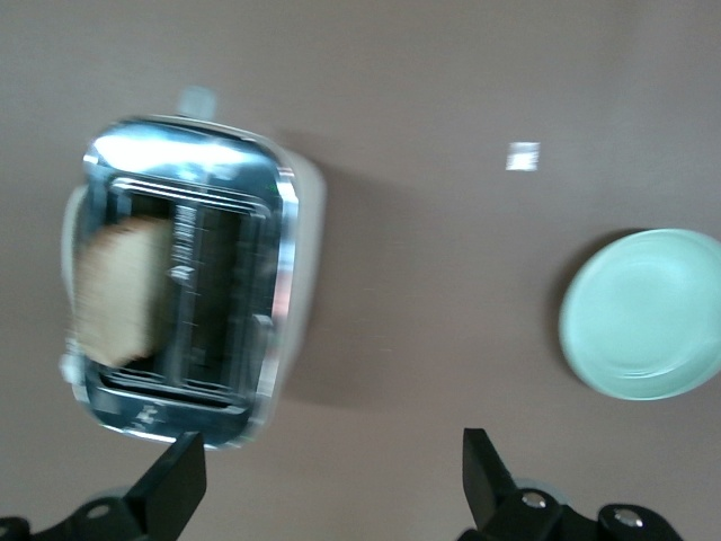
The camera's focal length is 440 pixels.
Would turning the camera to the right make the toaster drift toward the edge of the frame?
Yes
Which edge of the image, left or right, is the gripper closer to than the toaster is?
Right
